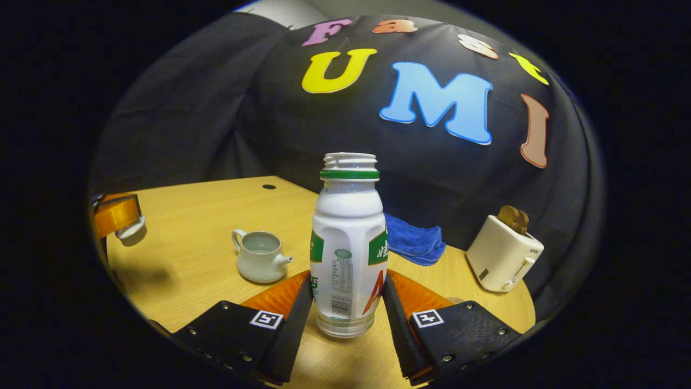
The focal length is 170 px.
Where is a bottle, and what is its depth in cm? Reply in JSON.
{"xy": [349, 248], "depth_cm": 9.0}
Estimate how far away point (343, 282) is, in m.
0.095
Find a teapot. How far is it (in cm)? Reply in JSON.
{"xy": [260, 259], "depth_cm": 18.3}
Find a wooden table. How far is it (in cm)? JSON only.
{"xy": [205, 216], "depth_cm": 32.0}
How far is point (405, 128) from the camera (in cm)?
45.5
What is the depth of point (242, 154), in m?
0.791
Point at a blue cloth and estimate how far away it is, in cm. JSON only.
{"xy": [413, 240], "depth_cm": 40.2}
